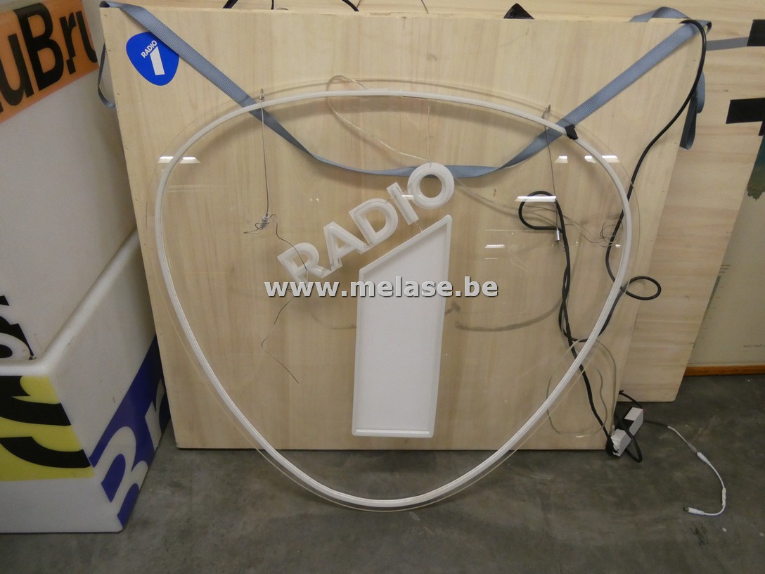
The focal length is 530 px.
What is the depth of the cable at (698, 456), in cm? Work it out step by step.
Endpoints: (645, 420), (720, 515)
Physical span ≈ 31.5 cm
Span in the image = √((720 − 645)² + (515 − 420)²) = 121 px
Distance from the camera = focal length × physical span ÷ span in the image = 530 × 31.5 ÷ 121 = 138.0 cm
